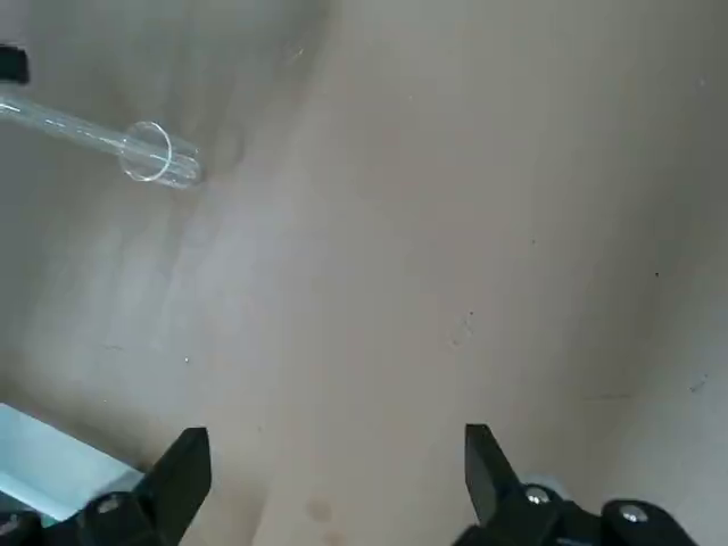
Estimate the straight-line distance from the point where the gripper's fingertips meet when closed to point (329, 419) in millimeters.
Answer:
270

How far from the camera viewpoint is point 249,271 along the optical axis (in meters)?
0.42

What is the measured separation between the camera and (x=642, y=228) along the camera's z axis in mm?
365

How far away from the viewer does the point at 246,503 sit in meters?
0.43

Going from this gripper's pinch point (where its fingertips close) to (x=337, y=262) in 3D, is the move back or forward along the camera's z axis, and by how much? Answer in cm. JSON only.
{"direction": "forward", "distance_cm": 24.9}

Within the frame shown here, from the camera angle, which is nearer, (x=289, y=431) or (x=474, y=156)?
(x=474, y=156)

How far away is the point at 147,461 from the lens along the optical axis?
1.450 ft

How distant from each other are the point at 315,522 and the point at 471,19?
48.0 centimetres

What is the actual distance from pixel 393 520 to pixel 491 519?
362 mm

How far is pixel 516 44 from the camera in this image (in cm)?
37.3

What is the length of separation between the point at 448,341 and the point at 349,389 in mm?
101

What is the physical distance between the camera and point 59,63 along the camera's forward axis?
43.7cm

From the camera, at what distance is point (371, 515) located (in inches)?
16.16

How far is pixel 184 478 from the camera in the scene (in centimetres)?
12.0

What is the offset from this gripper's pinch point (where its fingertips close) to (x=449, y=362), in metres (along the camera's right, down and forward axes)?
(0.084, 0.024, 0.238)

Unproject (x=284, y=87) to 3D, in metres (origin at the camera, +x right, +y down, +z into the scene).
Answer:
(-0.074, -0.173, 0.404)

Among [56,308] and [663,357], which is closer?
[663,357]

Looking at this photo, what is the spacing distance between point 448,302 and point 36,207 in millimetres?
425

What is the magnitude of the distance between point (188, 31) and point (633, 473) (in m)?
0.57

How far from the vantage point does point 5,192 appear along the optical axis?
0.45m

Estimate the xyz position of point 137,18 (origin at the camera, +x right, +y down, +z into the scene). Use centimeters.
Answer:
(-22.1, -24.8, 42.3)

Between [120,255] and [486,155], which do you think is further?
[120,255]

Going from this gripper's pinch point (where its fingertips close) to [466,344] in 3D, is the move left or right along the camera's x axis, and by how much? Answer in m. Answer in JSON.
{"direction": "right", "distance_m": 0.098}

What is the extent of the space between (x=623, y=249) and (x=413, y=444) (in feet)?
0.82

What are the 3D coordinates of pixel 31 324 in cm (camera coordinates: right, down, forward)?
(-34.8, 5.2, 45.5)
